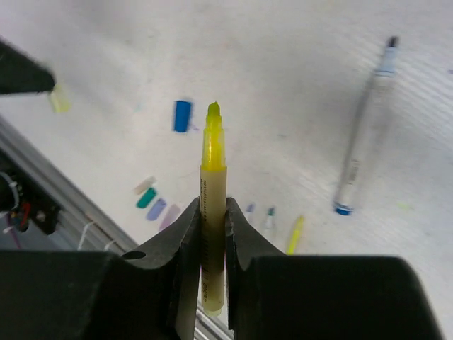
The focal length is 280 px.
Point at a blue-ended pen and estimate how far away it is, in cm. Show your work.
Position in the image: (373, 115)
Endpoints: (346, 214), (394, 36)
Span in the image = sqrt((394 - 346)^2 + (214 - 36)^2) = 184 px
Actual span: about 13.8 cm
Distance = focal length * actual span / span in the image = 280 * 13.8 / 184 = 21.0 cm
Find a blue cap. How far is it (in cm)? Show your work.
Position in the image: (182, 108)
Endpoints: (181, 132), (183, 101)
Span in the image = sqrt((183 - 181)^2 + (132 - 101)^2) = 31 px
Actual span: about 3.1 cm
Distance = focal length * actual span / span in the image = 280 * 3.1 / 31 = 28.0 cm
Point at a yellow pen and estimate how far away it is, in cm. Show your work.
Position in the image: (213, 169)
Endpoints: (200, 208), (225, 208)
Span in the image = 225 - 200 = 25 px
Actual span: about 1.1 cm
Distance = focal length * actual span / span in the image = 280 * 1.1 / 25 = 12.3 cm
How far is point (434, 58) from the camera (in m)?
0.191
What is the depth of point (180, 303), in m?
0.071
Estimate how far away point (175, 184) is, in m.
0.322
